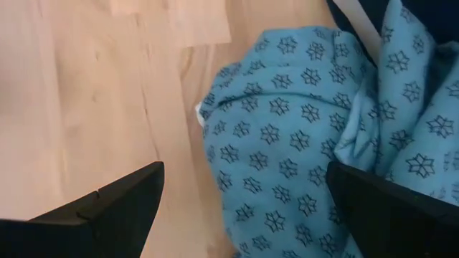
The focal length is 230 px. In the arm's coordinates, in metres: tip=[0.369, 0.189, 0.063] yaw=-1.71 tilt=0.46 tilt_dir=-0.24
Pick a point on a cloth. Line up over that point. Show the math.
Cloth: at (287, 129)
Spot straight below the gripper: (248, 168)
Error right in the picture ≈ 0.017 m
Error up in the picture ≈ 0.018 m
Picture right, in the arm's axes = (cos(yaw), sin(yaw)) = (cos(-1.71), sin(-1.71)) = (-0.139, -0.990)
Picture up, in the arm's axes = (-sin(yaw), cos(yaw)) = (0.990, -0.139)
Move = error right × picture right + error up × picture up = 0.017 × (-0.139, -0.990) + 0.018 × (0.990, -0.139) = (0.015, -0.019) m
Target = tip + move = (0.369, 0.189) + (0.015, -0.019) = (0.384, 0.170) m
Distance to move = √(0.015² + (-0.019)²) = 0.024 m
Lined up already (within 0.02 m)? 0.024 ≥ 0.02, so no
